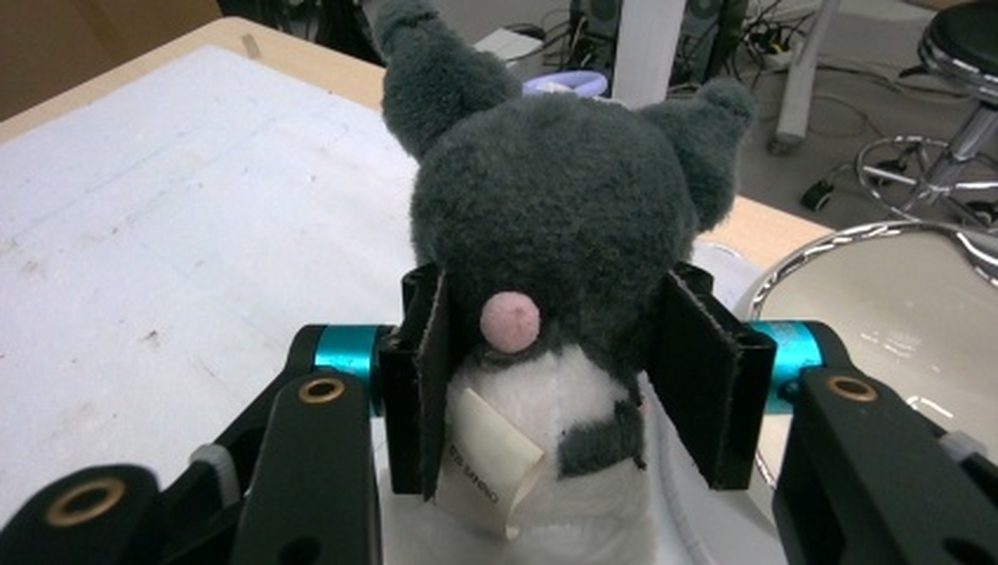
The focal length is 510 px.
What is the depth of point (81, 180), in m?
0.41
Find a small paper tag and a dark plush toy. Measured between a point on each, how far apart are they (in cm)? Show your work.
Small paper tag: pixel (490, 467), depth ~ 8.0 cm
Dark plush toy: pixel (573, 187), depth ~ 8.5 cm
Offset across the image ~ 4.7 cm
Depth offset = 8.5 - 8.0 = 0.5 cm
Total distance = sqrt(offset across the image**2 + depth offset**2) = sqrt(4.7**2 + 0.5**2) = 4.7 cm
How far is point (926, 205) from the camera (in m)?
1.14
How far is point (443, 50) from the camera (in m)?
0.10
